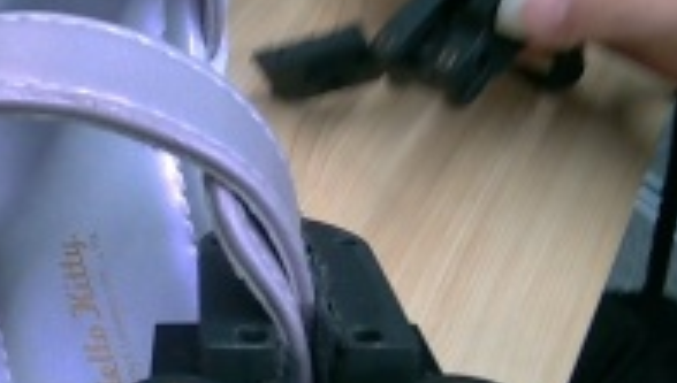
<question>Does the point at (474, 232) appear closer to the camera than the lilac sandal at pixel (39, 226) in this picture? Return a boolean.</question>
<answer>false</answer>
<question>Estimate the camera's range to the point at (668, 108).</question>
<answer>14.9 inches</answer>
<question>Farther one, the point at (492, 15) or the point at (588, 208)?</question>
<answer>the point at (588, 208)</answer>
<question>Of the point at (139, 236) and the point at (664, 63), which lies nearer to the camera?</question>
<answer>the point at (139, 236)</answer>
